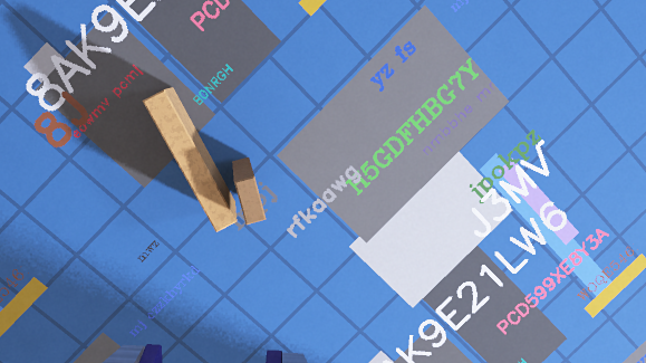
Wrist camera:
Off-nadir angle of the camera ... 15 deg
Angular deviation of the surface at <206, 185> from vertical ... 89 deg
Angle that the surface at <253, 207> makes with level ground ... 0 deg
